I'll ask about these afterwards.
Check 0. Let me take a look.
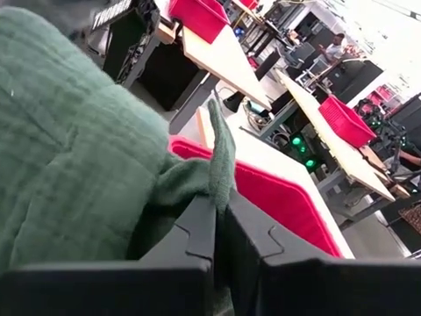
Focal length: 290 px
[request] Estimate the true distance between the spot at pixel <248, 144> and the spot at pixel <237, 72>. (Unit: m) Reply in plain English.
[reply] Straight-line distance, the spot at pixel <248, 144> to the spot at pixel <237, 72>: 0.99 meters.
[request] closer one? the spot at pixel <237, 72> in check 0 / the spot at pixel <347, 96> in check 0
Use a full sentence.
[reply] Checking the spot at pixel <237, 72> in check 0 against the spot at pixel <347, 96> in check 0, the one with less depth is the spot at pixel <237, 72> in check 0.
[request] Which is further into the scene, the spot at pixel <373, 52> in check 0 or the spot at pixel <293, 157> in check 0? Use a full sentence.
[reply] For the spot at pixel <373, 52> in check 0 versus the spot at pixel <293, 157> in check 0, the deeper object is the spot at pixel <373, 52> in check 0.
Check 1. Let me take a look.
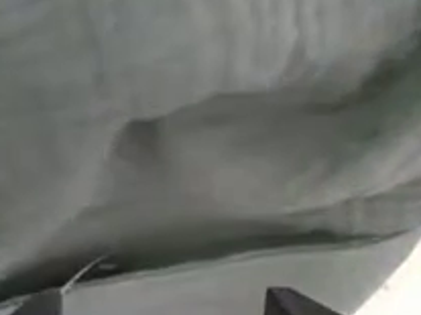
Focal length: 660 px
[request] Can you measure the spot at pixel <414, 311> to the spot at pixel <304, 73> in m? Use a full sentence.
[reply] The 3D distance between the spot at pixel <414, 311> and the spot at pixel <304, 73> comes to 0.21 meters.
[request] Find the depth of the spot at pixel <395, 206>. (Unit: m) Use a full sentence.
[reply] From the lens, the spot at pixel <395, 206> is about 0.17 meters away.
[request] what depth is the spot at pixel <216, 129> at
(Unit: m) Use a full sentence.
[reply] In this image, the depth of the spot at pixel <216, 129> is roughly 0.16 meters.
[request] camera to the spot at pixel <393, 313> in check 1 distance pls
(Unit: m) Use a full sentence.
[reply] Judging by eye, the spot at pixel <393, 313> in check 1 is 0.32 meters from the camera.
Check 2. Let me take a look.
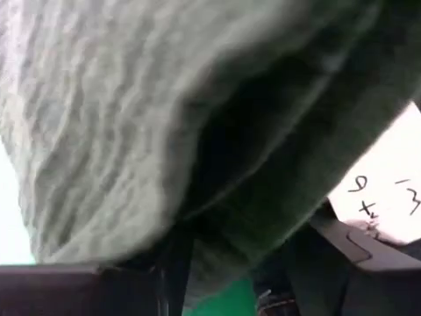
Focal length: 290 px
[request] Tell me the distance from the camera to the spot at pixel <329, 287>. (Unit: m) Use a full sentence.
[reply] The camera is separated from the spot at pixel <329, 287> by 0.07 meters.
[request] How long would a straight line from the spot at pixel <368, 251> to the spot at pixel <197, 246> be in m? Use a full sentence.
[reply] In the real scene, the spot at pixel <368, 251> and the spot at pixel <197, 246> are separated by 0.05 meters, point to point.
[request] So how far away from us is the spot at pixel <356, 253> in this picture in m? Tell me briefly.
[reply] The spot at pixel <356, 253> sits 0.06 meters from the camera.
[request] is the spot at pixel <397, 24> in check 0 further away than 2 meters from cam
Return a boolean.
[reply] True
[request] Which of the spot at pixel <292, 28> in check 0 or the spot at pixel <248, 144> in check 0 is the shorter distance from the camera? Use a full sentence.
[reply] Between the spot at pixel <292, 28> in check 0 and the spot at pixel <248, 144> in check 0, the one closer to the camera is the spot at pixel <248, 144> in check 0.
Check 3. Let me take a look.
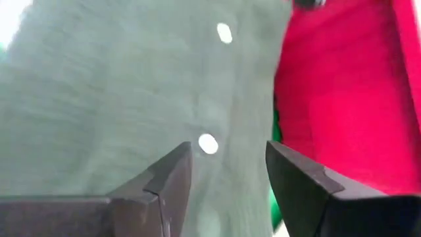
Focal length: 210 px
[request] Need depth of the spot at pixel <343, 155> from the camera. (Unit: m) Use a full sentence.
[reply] The distance between the lens and the spot at pixel <343, 155> is 0.28 meters.
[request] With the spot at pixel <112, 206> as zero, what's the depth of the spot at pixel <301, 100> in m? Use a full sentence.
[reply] The difference in camera distance, the spot at pixel <301, 100> minus the spot at pixel <112, 206>, is 0.29 meters.
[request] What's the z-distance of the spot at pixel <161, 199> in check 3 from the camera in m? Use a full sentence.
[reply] The spot at pixel <161, 199> in check 3 appears at a camera distance of 0.06 meters.
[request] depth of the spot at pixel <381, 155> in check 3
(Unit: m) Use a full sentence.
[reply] Measured from the camera, the spot at pixel <381, 155> in check 3 is 0.24 meters away.
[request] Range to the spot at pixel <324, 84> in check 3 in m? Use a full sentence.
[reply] The distance between the lens and the spot at pixel <324, 84> in check 3 is 0.29 meters.
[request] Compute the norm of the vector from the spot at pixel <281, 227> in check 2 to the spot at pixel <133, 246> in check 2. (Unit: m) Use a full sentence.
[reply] A straight line from the spot at pixel <281, 227> in check 2 to the spot at pixel <133, 246> in check 2 would be 0.04 meters long.
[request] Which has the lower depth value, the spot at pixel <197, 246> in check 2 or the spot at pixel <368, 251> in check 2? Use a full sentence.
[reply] Between the spot at pixel <368, 251> in check 2 and the spot at pixel <197, 246> in check 2, the nearer to the camera turns out to be the spot at pixel <368, 251> in check 2.
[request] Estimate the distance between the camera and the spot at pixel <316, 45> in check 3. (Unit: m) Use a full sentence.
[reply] The spot at pixel <316, 45> in check 3 has a depth from the camera of 0.29 meters.
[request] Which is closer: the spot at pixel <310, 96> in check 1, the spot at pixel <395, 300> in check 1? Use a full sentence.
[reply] Of the spot at pixel <310, 96> in check 1 and the spot at pixel <395, 300> in check 1, the one in front from the camera's view is the spot at pixel <310, 96> in check 1.
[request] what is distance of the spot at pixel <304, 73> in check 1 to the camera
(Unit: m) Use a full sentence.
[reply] The camera depth at the spot at pixel <304, 73> in check 1 is 0.16 meters.
